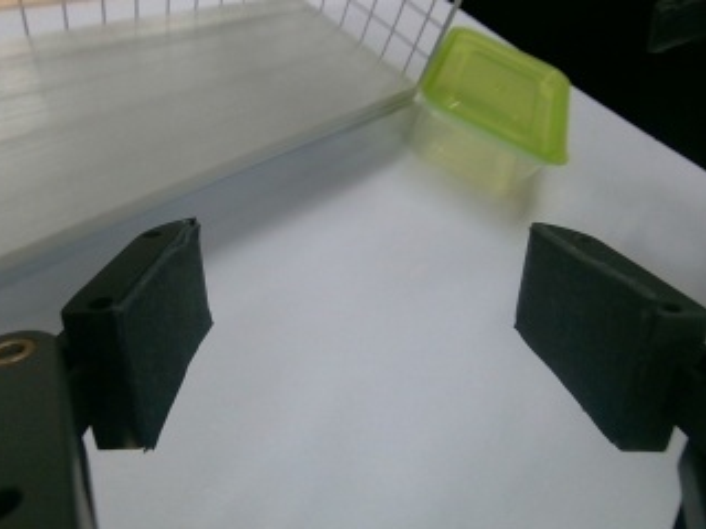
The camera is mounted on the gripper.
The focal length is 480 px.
range to the surface at (468, 441)	23.5 centimeters
depth reading for the surface at (460, 382)	25.4 centimeters
the surface at (517, 155) to the surface at (358, 483) dist	22.8 centimeters
which farther the surface at (270, 203) or the surface at (358, 483)	the surface at (270, 203)
depth at the surface at (517, 155)	32.0 centimeters
distance from the surface at (468, 441) to the surface at (460, 382)	3.1 centimeters
the surface at (420, 214) observed depth	32.8 centimeters
depth to the surface at (120, 437)	7.7 centimeters
